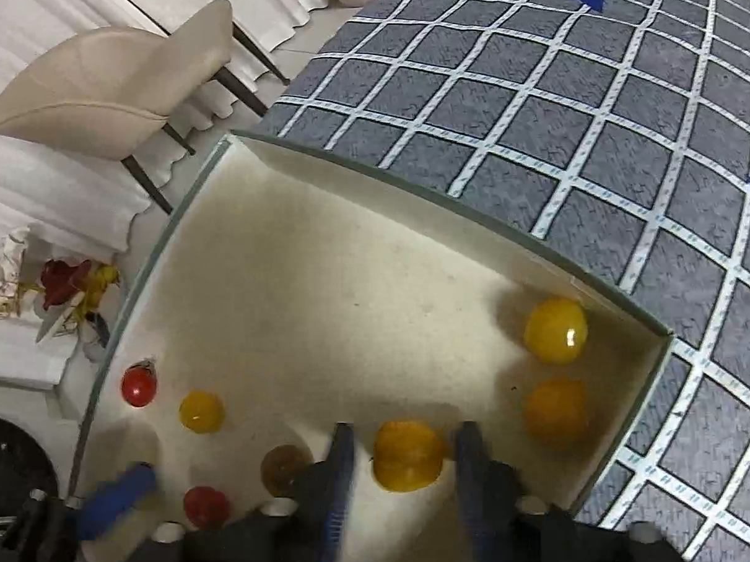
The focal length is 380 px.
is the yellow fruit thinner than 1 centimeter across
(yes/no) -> no
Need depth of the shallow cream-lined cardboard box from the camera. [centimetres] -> Depth: 16.2 centimeters.
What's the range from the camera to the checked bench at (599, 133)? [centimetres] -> The checked bench sits about 13.5 centimeters away.
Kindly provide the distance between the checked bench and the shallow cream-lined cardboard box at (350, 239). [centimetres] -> That's roughly 12.3 centimeters.
